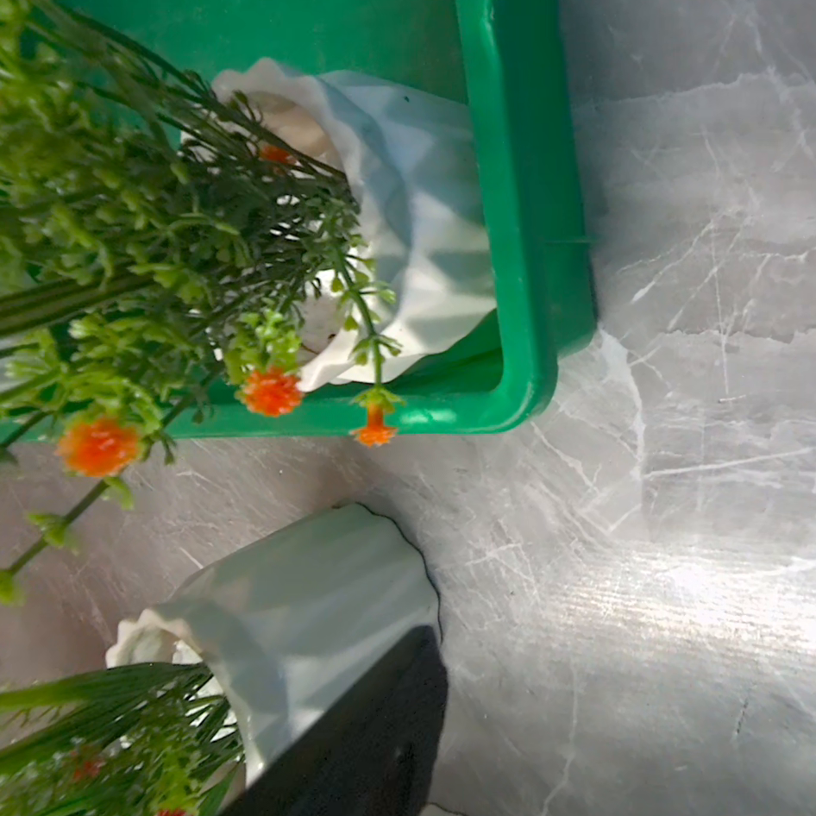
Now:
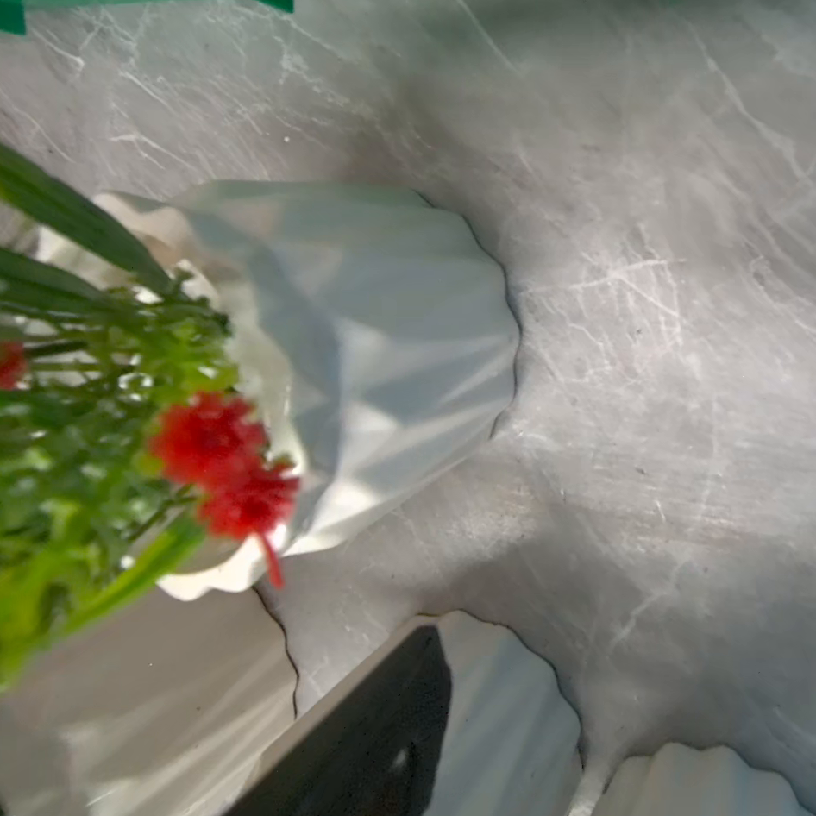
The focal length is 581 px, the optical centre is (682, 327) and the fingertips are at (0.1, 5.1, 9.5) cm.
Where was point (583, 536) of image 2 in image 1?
[503, 744]
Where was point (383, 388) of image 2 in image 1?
[319, 693]
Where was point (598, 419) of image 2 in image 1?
[497, 656]
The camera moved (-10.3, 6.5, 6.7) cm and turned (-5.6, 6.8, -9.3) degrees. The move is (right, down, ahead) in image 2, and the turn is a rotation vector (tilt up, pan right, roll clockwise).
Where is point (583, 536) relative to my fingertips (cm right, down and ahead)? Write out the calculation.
Match in image 1: (503, 744)
Lens distortion: small
Corrected for the turn = (503, 744) rotated by (5.6, -6.8, 9.3) degrees = (377, 643)
Shift in x = 377 − 583 = -206 px
Pixels from centre = 377 − 682 = -305 px
Depth = (focal length × move right − pixels from centre × move ahead) ÷ shift = (581 × (-10.3) − (-305) × 6.7) ÷ (-206) = (-5984.3 − (-2043.5)) ÷ (-206) = -3940.8 ÷ (-206) = 19.1 cm
Right of the camera ≈ -3.3 cm
Down from the camera ≈ 6.4 cm
Offset = (right, down, depth) − fingertips = (-3.3, 6.4, 19.1) − (0.1, 5.1, 9.5) = (-3.4, 1.3, 9.6) cm
Between the fingers? no
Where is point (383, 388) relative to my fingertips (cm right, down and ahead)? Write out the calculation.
Match in image 1: (319, 693)
Lens distortion: small
Corrected for the turn = (319, 693) rotated by (5.6, -6.8, 9.3) degrees = (184, 577)
Shift in x = 184 − 383 = -199 px
Pixels from centre = 184 − 682 = -498 px
Depth = (focal length × move right − pixels from centre × move ahead) ÷ shift = (581 × (-10.3) − (-498) × 6.7) ÷ (-199) = (-5984.3 − (-3336.6)) ÷ (-199) = -2647.7 ÷ (-199) = 13.3 cm
Right of the camera = (x − centre x) × depth ÷ focal length = (383 − 682) × 13.3 ÷ 581 = -6.8 cm
Down from the camera = (y − centre y) × depth ÷ focal length = (388 − 327) × 13.3 ÷ 581 = 1.4 cm
Offset = (right, down, depth) − fingertips = (-6.8, 1.4, 13.3) − (0.1, 5.1, 9.5) = (-6.9, -3.7, 3.8) cm
Between the fingers? no
